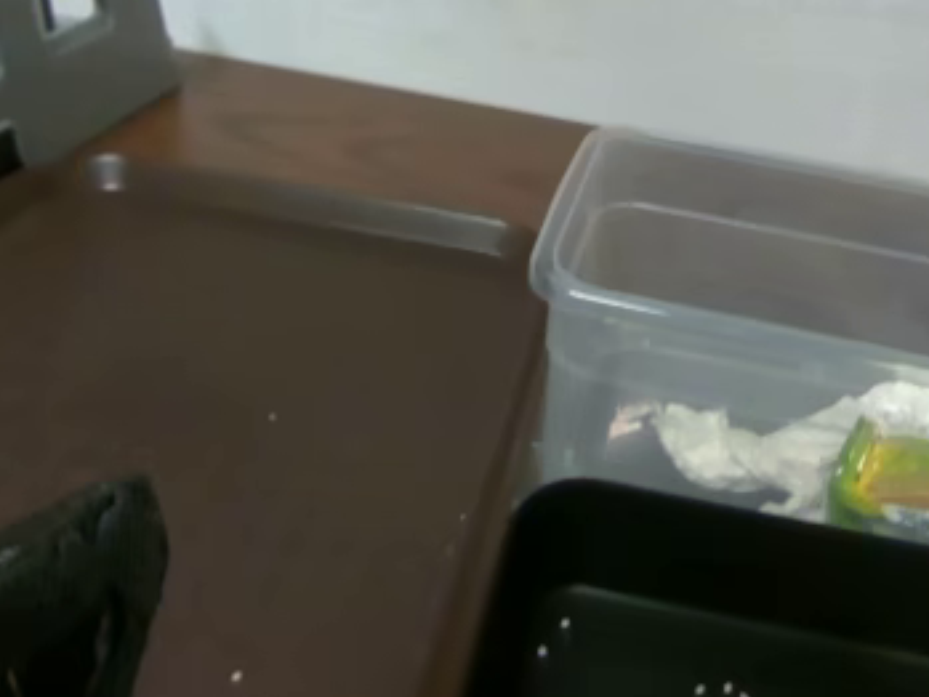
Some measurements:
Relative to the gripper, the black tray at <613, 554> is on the right.
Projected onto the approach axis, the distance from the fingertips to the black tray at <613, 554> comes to 13.9 cm.
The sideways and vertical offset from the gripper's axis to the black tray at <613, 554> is 1.1 cm right and 13.9 cm down.
